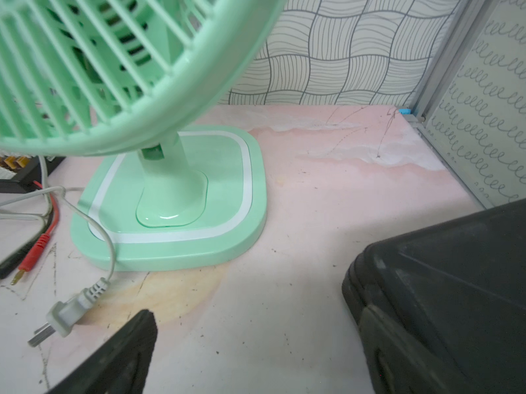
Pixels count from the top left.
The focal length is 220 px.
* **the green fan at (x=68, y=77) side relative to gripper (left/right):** left
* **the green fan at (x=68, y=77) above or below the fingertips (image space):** above
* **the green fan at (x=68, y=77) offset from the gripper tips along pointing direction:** 0.02 meters
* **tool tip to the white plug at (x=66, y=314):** 0.15 meters
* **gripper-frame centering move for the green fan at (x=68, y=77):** left by 0.06 meters, then up by 0.09 meters
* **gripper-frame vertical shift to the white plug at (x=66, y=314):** down by 0.05 meters
